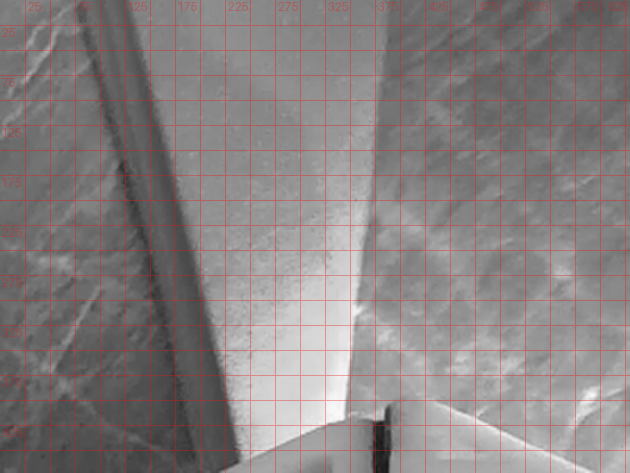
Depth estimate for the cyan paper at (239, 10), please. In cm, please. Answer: 10.0 cm
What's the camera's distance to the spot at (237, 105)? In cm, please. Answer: 10.1 cm
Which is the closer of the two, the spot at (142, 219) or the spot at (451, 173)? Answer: the spot at (142, 219)
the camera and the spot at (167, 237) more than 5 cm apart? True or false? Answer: true
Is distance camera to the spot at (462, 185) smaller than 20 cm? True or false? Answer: true
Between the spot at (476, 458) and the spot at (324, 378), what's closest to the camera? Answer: the spot at (476, 458)
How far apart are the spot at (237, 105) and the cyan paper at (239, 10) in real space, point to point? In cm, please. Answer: 1.1 cm
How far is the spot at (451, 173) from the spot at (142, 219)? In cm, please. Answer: 4.3 cm
